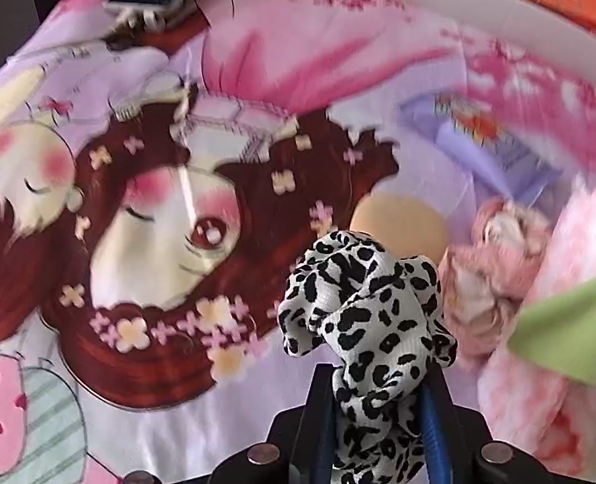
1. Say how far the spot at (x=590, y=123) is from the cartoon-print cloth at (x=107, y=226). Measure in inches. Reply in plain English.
Measured point to point, the spot at (x=590, y=123) and the cartoon-print cloth at (x=107, y=226) are 14.1 inches apart.
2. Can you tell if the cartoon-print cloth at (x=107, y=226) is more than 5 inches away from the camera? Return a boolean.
True
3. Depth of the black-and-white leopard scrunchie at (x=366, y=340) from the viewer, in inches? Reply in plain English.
Relative to the camera, the black-and-white leopard scrunchie at (x=366, y=340) sits at a depth of 4.1 inches.
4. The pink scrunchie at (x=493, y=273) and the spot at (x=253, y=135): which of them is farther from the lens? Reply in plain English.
Given the pink scrunchie at (x=493, y=273) and the spot at (x=253, y=135), the farther one from the lens is the spot at (x=253, y=135).
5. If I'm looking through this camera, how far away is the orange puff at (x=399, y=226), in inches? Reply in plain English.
The distance from the camera to the orange puff at (x=399, y=226) is 7.4 inches.
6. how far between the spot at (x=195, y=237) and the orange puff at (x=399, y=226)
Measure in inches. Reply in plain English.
The straight-line distance between the spot at (x=195, y=237) and the orange puff at (x=399, y=226) is 3.9 inches.
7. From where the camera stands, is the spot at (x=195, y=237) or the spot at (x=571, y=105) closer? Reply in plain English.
Looking at the spot at (x=195, y=237) and the spot at (x=571, y=105), what sits nearer the lens is the spot at (x=195, y=237).
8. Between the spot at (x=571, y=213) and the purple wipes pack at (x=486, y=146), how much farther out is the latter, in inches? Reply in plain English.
The distance from the camera to the purple wipes pack at (x=486, y=146) minus the distance to the spot at (x=571, y=213) comes out to 2.7 inches.
